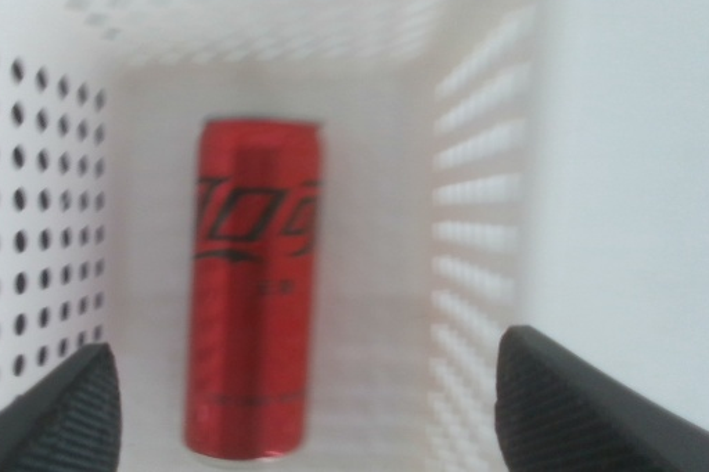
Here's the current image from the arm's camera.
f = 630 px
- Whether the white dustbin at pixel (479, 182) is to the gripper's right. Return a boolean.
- True
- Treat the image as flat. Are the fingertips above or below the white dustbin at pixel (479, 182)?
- The fingertips appear below the white dustbin at pixel (479, 182) in the image.
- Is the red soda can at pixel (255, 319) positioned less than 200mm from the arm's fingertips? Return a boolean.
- True
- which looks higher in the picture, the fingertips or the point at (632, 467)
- The fingertips are higher in the picture.
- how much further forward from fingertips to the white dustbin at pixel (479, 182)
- That'd be 116mm.
